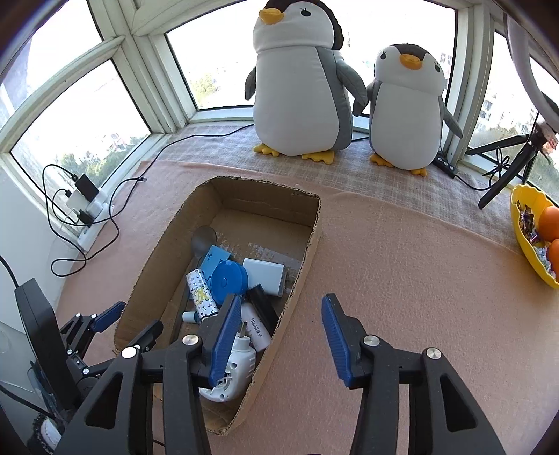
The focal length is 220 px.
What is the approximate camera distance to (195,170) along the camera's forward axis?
398mm

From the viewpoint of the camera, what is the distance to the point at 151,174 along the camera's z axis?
43.6cm

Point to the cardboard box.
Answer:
[311,252]

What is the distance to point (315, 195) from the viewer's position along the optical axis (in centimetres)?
22.6

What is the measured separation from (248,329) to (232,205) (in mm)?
183

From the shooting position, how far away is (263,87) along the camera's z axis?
0.907 ft

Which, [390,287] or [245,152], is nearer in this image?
[390,287]

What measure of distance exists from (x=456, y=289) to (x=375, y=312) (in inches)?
4.71

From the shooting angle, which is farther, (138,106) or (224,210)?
(138,106)

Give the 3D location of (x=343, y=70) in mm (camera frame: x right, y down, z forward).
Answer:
(92, -253, 231)

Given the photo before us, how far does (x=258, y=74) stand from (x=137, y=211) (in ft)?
1.149

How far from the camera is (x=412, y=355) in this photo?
0.067m

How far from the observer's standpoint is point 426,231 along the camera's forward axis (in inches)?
9.84

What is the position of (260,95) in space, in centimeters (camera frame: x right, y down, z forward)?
(-3.3, -24.2, 29.4)

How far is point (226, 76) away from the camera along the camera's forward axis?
0.408m

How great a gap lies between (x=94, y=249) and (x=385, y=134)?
616 millimetres

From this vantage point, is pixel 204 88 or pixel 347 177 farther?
pixel 204 88

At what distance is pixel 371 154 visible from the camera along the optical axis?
0.343 meters
